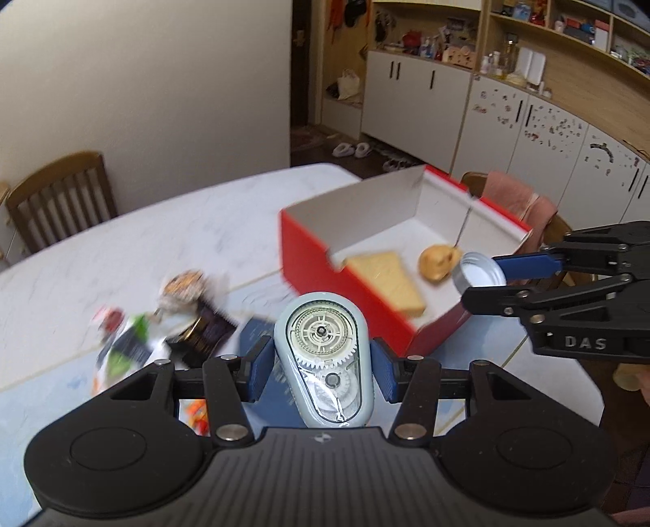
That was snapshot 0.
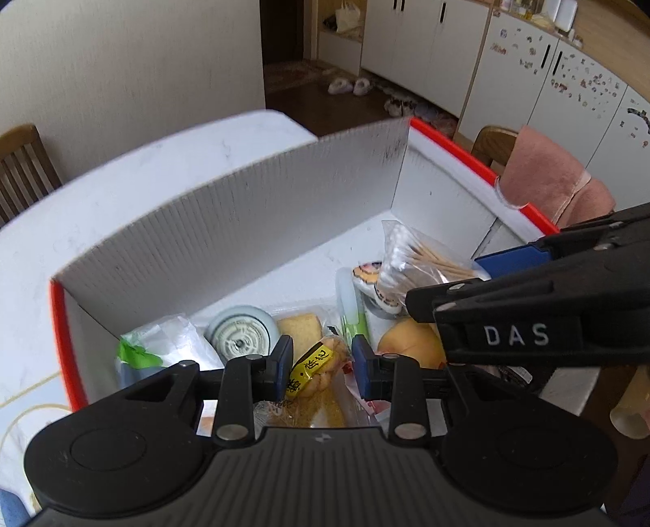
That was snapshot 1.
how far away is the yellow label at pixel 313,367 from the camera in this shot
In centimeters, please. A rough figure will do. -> 14 centimetres
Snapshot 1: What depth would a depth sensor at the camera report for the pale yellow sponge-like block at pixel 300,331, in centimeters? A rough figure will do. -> 20 centimetres
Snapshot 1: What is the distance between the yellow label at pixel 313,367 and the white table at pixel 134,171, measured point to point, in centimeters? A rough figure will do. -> 36 centimetres
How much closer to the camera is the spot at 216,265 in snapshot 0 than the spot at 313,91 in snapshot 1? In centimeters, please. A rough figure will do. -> 168 centimetres
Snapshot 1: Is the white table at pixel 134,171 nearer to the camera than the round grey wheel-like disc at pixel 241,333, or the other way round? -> the round grey wheel-like disc
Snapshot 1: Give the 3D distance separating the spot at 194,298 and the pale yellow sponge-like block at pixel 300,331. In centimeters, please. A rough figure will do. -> 9 centimetres
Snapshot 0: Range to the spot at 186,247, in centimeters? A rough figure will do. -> 45 centimetres
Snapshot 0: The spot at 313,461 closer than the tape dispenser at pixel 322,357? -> yes
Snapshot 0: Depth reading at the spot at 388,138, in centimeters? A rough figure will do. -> 235 centimetres
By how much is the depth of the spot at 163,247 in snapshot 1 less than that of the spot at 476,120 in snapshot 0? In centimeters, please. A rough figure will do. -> 147 centimetres
